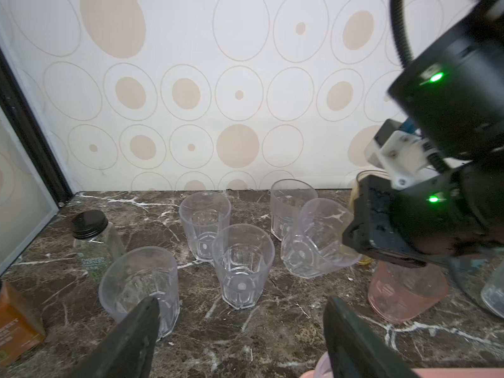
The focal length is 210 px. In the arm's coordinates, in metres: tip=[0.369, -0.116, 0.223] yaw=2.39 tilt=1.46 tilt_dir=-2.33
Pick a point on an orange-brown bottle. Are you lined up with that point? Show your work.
Orange-brown bottle: at (4, 312)
Spot straight below the gripper: below the image
Offset right in the image ≈ -0.243 m
Offset up in the image ≈ 0.074 m
Image right, in the arm's axes = (cos(yaw), sin(yaw)) = (cos(2.39), sin(2.39)) = (-0.731, 0.683)
Image up, in the arm's axes = (-sin(yaw), cos(yaw)) = (-0.683, -0.731)
Move = offset right * image right + offset up * image up = -0.243 * (-0.731, 0.683) + 0.074 * (-0.683, -0.731) = (0.127, -0.220) m
Goal = tip + move = (0.369, -0.116) + (0.127, -0.220) = (0.496, -0.336) m
Distance to move = sqrt(0.127^2 + (-0.220)^2) = 0.254 m
Lined up (within 0.02 m)? 0.254 >= 0.02, so no
